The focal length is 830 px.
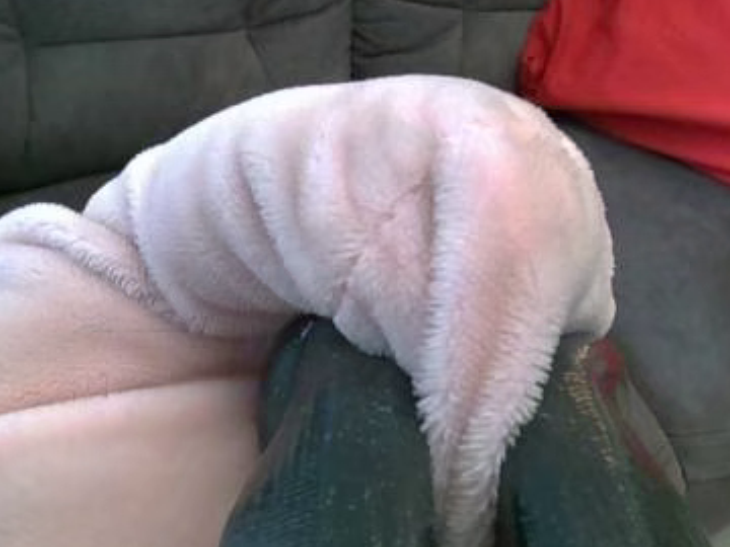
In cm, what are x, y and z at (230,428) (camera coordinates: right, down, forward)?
(-1.7, 2.0, 10.4)

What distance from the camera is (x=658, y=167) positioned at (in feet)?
3.115

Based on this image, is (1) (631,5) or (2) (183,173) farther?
(1) (631,5)

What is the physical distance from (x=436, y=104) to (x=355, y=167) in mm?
11

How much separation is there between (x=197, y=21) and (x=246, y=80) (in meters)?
0.076

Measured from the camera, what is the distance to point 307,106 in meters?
0.090

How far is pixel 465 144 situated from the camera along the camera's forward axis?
7.5cm

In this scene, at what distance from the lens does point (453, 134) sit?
0.076 m

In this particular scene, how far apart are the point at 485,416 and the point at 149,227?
58 mm

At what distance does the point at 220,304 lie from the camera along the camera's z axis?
0.332ft

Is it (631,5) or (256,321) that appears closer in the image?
(256,321)

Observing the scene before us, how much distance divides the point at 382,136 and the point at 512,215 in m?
0.017

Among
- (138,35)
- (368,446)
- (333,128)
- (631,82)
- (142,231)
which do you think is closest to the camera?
(368,446)

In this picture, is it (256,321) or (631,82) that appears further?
(631,82)

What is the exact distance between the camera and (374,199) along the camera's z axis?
76 millimetres

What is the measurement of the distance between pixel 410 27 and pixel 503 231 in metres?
0.919

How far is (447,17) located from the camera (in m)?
0.960

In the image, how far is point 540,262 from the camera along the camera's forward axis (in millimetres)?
68

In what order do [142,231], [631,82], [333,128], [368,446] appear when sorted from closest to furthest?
[368,446]
[333,128]
[142,231]
[631,82]

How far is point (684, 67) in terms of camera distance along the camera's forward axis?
38.04 inches

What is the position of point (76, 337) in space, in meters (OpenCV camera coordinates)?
(-0.038, 0.008, 0.107)

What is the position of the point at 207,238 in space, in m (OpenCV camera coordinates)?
(-0.019, -0.004, 0.097)
